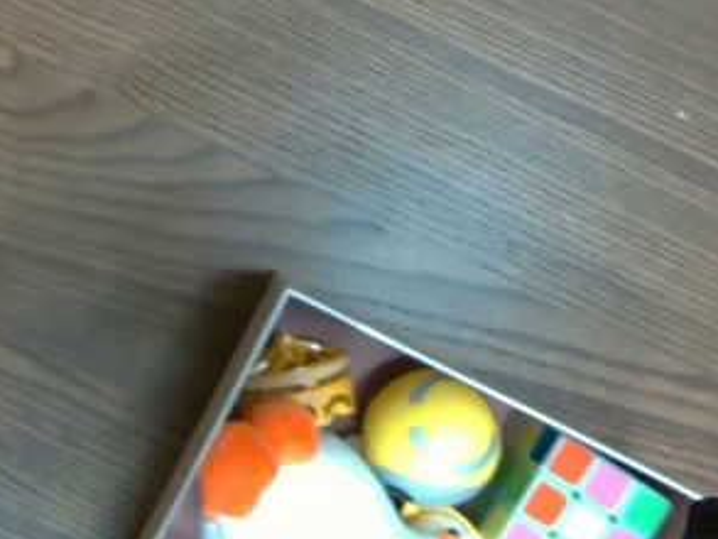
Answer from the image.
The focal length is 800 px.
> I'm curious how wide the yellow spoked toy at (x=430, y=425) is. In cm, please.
5.6 cm.
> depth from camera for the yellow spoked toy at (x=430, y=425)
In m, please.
0.321 m.
